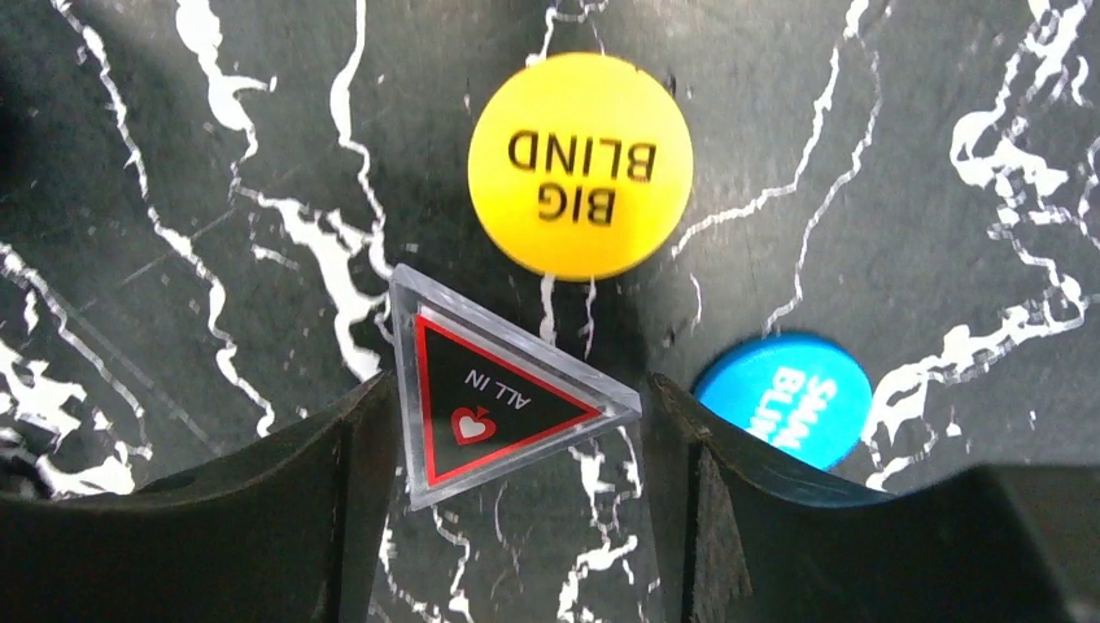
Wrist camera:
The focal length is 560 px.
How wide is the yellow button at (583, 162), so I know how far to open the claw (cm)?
5.0 cm
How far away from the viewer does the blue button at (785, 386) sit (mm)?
It's roughly 152 mm from the lens.
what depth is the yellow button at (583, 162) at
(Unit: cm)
Around 12.5 cm.
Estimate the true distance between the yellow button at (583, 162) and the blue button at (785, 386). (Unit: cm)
Around 8.2 cm.
